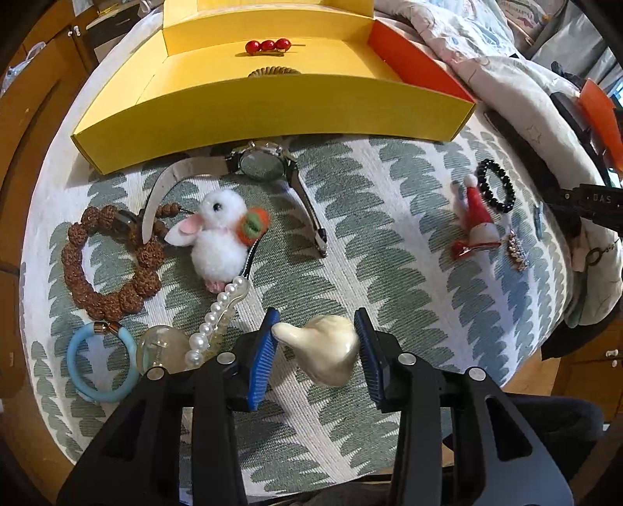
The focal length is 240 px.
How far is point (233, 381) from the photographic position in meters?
0.069

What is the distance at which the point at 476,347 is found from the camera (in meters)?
0.153

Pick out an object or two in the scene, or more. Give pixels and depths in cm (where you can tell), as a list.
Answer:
- blue ring [99,362]
- watch [261,166]: 16.2 cm
- brown bead bracelet [105,269]
- yellow box [273,113]: 14.2 cm
- red bead clip [268,45]
- white pom-pom rabbit [220,234]: 12.6 cm

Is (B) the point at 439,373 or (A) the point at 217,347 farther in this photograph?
(A) the point at 217,347

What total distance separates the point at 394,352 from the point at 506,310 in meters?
0.172

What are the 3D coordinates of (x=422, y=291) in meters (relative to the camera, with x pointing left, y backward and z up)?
(-0.079, -0.159, -0.027)

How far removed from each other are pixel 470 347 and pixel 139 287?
0.796ft

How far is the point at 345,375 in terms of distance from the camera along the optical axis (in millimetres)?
92

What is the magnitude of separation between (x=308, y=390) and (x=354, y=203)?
131 mm

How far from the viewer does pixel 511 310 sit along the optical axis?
166 mm

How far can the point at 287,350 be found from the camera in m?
0.137

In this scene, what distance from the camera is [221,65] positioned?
200mm

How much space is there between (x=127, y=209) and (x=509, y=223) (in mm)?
358

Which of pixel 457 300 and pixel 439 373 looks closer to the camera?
pixel 439 373

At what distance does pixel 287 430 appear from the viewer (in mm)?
118

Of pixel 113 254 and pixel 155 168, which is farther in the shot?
pixel 155 168

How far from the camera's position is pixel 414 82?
0.679 feet

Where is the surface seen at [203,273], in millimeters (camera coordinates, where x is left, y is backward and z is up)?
(61, -125, -11)
